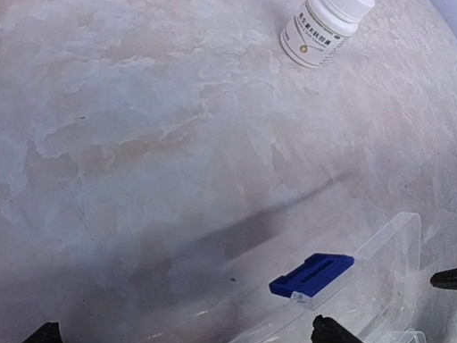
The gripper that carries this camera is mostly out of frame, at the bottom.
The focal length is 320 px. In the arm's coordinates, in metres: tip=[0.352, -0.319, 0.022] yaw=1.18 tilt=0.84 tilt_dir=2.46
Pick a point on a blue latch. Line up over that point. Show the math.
Blue latch: at (320, 269)
Where the gripper would land: (174, 334)
Offset right in the picture ~ 0.047 m
Offset up in the picture ~ 0.022 m
Picture right, in the arm's axes = (cos(yaw), sin(yaw)) = (cos(1.18), sin(1.18)) = (0.381, 0.925)
Picture up, in the arm's axes = (-sin(yaw), cos(yaw)) = (-0.925, 0.381)
Move = offset right * picture right + offset up * picture up = 0.047 * (0.381, 0.925) + 0.022 * (-0.925, 0.381) = (-0.002, 0.052) m
New position = tip + move = (0.352, -0.319) + (-0.002, 0.052) = (0.350, -0.267) m
Length of the move = sqrt((-0.002)**2 + 0.052**2) = 0.052 m
Already lined up (within 0.02 m)? 0.052 >= 0.02, so no
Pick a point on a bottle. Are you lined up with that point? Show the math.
Bottle: at (327, 19)
Where the gripper would land: (174, 334)
Offset right in the picture ~ 0.074 m
Offset up in the picture ~ 0.145 m
Picture right, in the arm's axes = (cos(yaw), sin(yaw)) = (cos(1.18), sin(1.18)) = (0.381, 0.925)
Picture up, in the arm's axes = (-sin(yaw), cos(yaw)) = (-0.925, 0.381)
Move = offset right * picture right + offset up * picture up = 0.074 * (0.381, 0.925) + 0.145 * (-0.925, 0.381) = (-0.106, 0.124) m
New position = tip + move = (0.352, -0.319) + (-0.106, 0.124) = (0.246, -0.195) m
Length of the move = sqrt((-0.106)**2 + 0.124**2) = 0.163 m
Lined up (within 0.02 m)? 0.163 >= 0.02, so no
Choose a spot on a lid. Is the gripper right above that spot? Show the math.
Lid: at (370, 297)
Where the gripper would land: (174, 334)
Offset right in the picture ~ 0.107 m
Offset up in the picture ~ 0.005 m
Picture right, in the arm's axes = (cos(yaw), sin(yaw)) = (cos(1.18), sin(1.18)) = (0.381, 0.925)
Picture up, in the arm's axes = (-sin(yaw), cos(yaw)) = (-0.925, 0.381)
Move = offset right * picture right + offset up * picture up = 0.107 * (0.381, 0.925) + 0.005 * (-0.925, 0.381) = (0.036, 0.101) m
New position = tip + move = (0.352, -0.319) + (0.036, 0.101) = (0.388, -0.218) m
Length of the move = sqrt(0.036**2 + 0.101**2) = 0.107 m
Lined up (within 0.02 m)? 0.107 >= 0.02, so no
